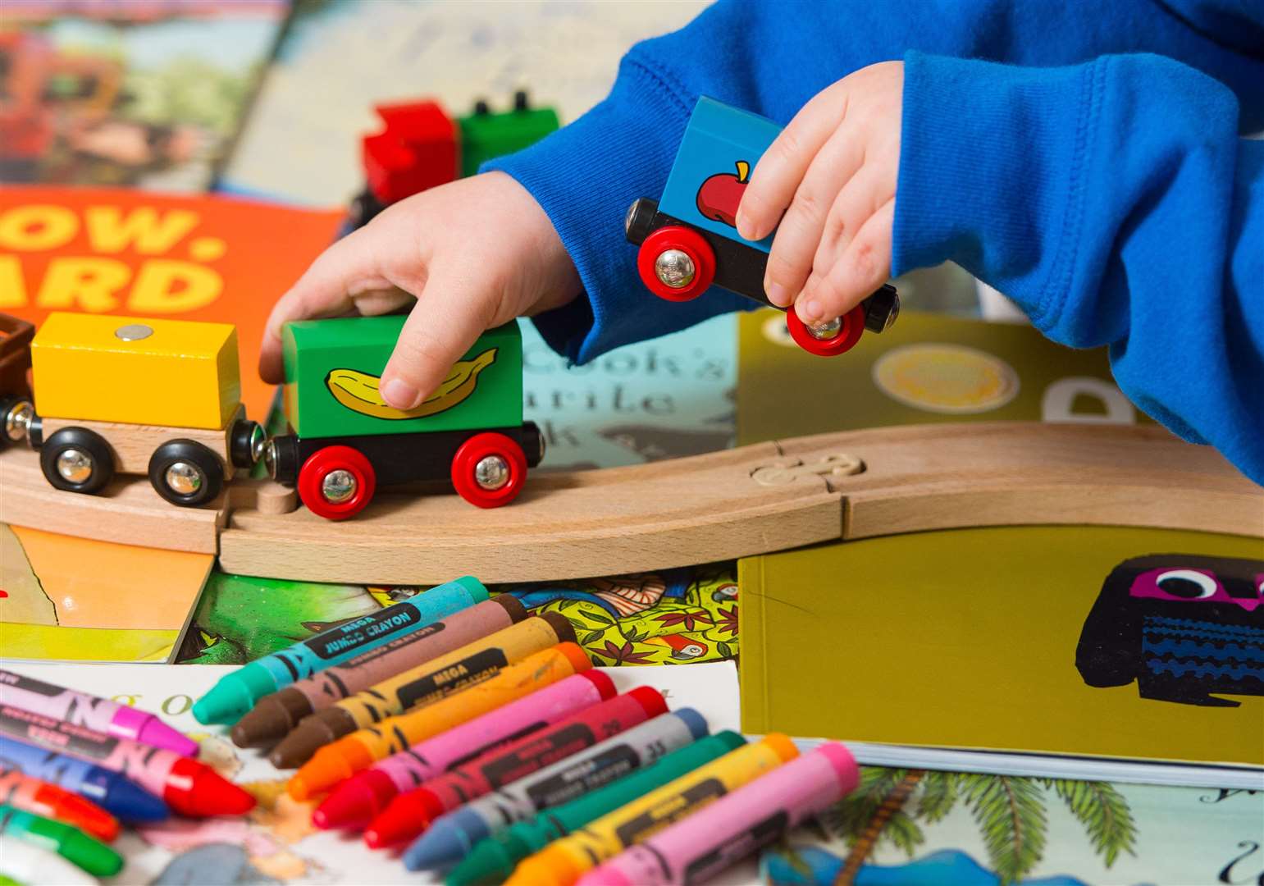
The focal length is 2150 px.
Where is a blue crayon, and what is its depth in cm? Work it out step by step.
Location: (553, 787)
Opposite edges: (403, 860), (702, 715)
Size in the image = √((702 − 403)² + (860 − 715)²) = 332 px
Physical size ≈ 7.9 cm
Depth = focal length × physical size / size in the image = 2150 × 7.9 / 332 = 51.2 cm
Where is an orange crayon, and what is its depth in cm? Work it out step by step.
Location: (434, 719)
Opposite edges: (287, 785), (583, 651)
Size in the image = √((583 − 287)² + (785 − 651)²) = 325 px
Physical size ≈ 8.0 cm
Depth = focal length × physical size / size in the image = 2150 × 8.0 / 325 = 52.9 cm
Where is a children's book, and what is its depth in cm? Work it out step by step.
Location: (919, 378)
Opposite edges: (741, 378), (1109, 378)
Size in the image = 1109 − 741 = 368 px
Physical size ≈ 13.2 cm
Depth = focal length × physical size / size in the image = 2150 × 13.2 / 368 = 77.1 cm
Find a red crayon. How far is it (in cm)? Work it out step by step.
Location: (511, 764)
Opposite edges: (364, 836), (660, 694)
Size in the image = √((660 − 364)² + (836 − 694)²) = 328 px
Physical size ≈ 7.9 cm
Depth = focal length × physical size / size in the image = 2150 × 7.9 / 328 = 51.8 cm
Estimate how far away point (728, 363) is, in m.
0.787
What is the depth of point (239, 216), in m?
0.868
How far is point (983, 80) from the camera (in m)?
0.573
